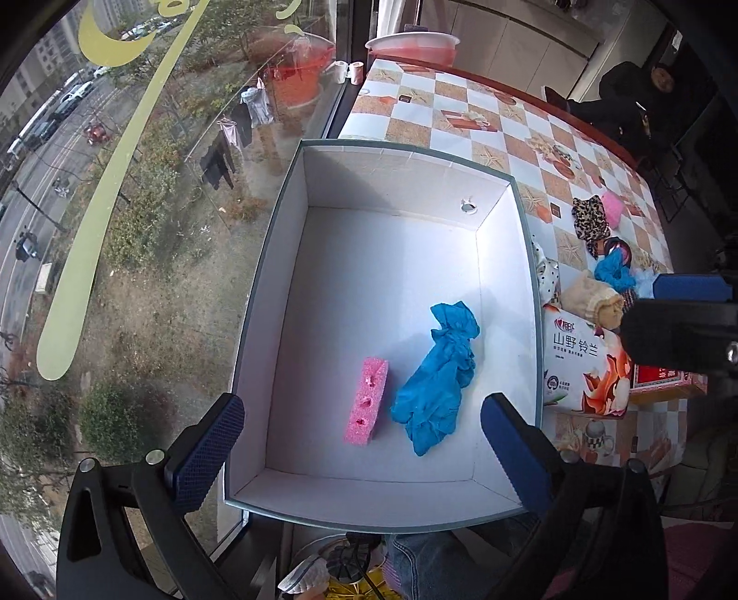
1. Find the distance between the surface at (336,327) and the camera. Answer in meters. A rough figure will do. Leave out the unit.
0.26
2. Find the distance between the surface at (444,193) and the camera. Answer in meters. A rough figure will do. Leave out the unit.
0.26
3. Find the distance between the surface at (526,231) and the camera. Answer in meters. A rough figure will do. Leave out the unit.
0.20
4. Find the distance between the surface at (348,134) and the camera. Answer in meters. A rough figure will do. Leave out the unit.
0.34
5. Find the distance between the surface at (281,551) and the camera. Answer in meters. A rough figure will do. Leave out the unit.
0.51
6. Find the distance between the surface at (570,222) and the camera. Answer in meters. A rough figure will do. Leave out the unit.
0.33
